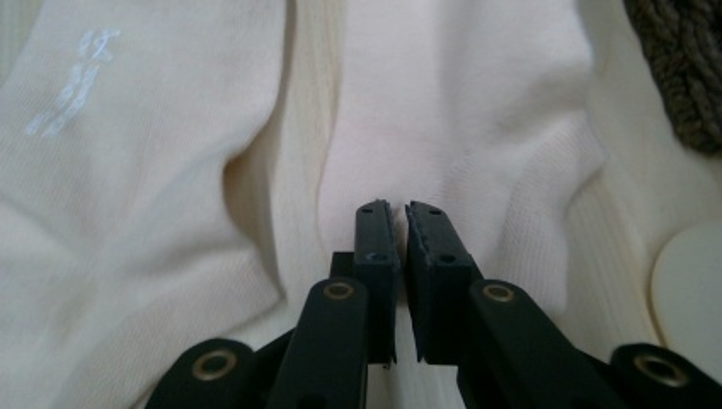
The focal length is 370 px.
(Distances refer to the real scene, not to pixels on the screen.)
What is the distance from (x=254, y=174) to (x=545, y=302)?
3.52 inches

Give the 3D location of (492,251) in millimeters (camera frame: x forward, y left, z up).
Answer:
(94, -34, -12)

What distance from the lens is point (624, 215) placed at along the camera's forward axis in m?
0.12

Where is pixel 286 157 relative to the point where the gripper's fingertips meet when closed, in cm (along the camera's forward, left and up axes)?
(0.6, 3.2, 2.2)

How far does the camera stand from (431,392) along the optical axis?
0.335 feet

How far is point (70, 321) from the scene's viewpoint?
10.0 cm

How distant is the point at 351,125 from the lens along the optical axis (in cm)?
12.3

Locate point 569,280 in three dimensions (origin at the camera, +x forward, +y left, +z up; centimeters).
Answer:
(11.5, -6.5, -2.4)

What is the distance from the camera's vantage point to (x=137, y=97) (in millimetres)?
119

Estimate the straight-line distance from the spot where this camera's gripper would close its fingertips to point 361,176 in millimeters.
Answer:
19

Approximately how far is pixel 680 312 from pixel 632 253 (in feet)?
0.07

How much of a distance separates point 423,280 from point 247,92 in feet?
0.28

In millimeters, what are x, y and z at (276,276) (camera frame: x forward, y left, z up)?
(108, 25, -21)

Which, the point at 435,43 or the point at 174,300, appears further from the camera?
the point at 435,43

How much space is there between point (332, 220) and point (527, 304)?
64 millimetres

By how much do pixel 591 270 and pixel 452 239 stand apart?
0.07 metres

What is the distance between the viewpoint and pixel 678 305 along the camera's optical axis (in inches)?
4.10

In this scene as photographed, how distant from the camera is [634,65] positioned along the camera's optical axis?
5.45 inches

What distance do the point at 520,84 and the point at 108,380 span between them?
133mm

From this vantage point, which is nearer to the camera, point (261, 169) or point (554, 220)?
point (554, 220)

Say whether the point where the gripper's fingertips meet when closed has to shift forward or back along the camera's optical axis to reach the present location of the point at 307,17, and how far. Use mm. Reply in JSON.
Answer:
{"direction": "forward", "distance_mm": 21}

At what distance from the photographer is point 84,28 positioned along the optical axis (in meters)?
0.12

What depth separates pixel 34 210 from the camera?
10.7 centimetres

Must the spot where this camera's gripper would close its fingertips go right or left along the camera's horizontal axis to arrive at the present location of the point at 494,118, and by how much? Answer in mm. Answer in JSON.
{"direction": "right", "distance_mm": 28}

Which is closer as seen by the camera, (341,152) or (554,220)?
(554,220)
